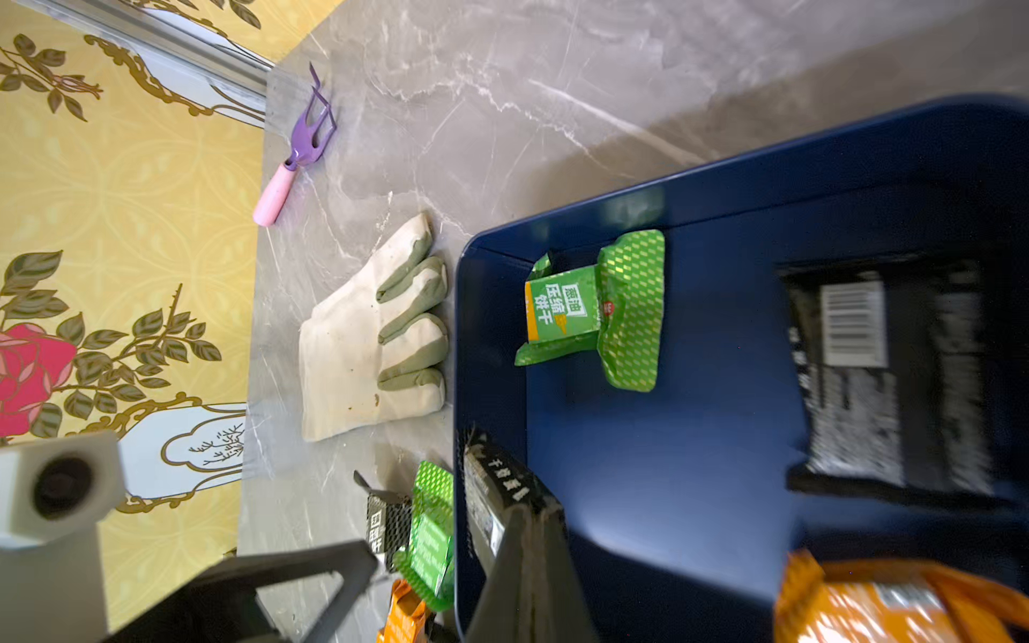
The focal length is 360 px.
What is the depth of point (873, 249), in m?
0.128
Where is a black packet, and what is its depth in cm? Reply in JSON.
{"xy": [891, 333], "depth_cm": 11.5}
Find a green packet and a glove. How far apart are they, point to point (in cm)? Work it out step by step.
Green packet: at (619, 286), depth ≈ 17.5 cm
Glove: at (373, 342), depth ≈ 31.6 cm
Difference in the image plane ≈ 18.0 cm
Depth difference = 31.6 - 17.5 = 14.1 cm
Distance = √(difference in the image plane² + depth difference²) = √(18.0² + 14.1²) = 22.9 cm
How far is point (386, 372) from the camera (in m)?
0.302
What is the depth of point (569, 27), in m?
0.218
